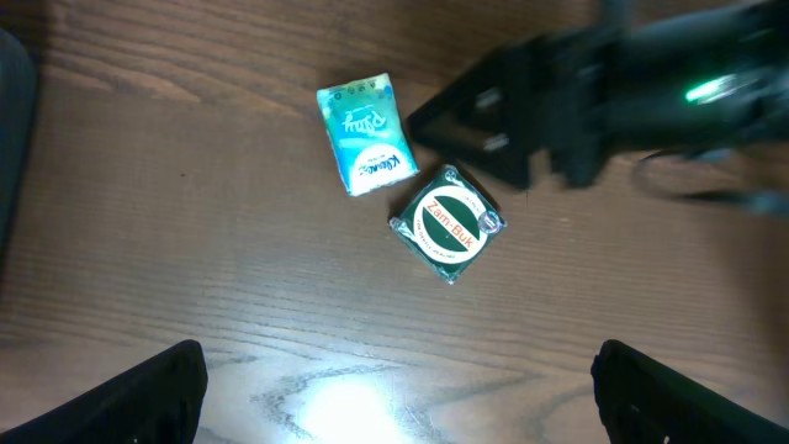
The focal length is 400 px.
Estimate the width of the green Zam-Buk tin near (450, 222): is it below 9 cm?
yes
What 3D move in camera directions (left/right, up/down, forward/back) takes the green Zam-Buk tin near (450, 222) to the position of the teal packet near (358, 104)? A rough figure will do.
7 cm to the left; 8 cm up; 2 cm back
